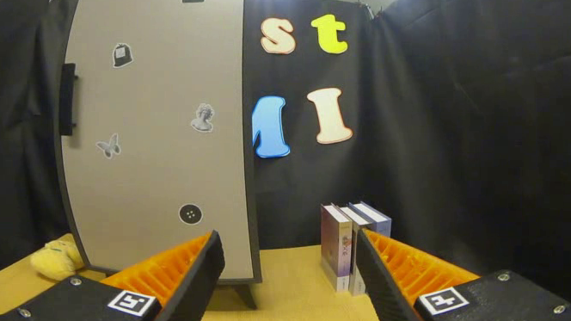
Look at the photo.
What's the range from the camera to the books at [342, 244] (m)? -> 0.577
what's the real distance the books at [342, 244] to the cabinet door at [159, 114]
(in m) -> 0.474
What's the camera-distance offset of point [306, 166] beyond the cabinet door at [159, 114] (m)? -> 0.863
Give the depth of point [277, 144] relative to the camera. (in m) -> 1.240
